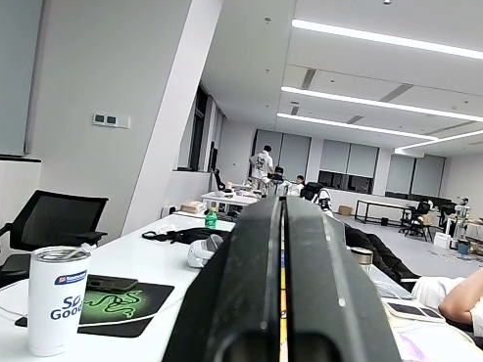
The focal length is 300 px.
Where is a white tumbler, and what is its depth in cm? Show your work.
Position in the image: (58, 280)
Edges: (51, 356), (61, 246)
Apparent size = √((61 - 51)² + (356 - 246)²) = 110 px
Physical size ≈ 18.0 cm
Depth = focal length · physical size / apparent size = 300 · 18.0 / 110 = 49.1 cm
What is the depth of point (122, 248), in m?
1.136
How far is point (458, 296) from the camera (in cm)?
114.6
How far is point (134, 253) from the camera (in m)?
1.089
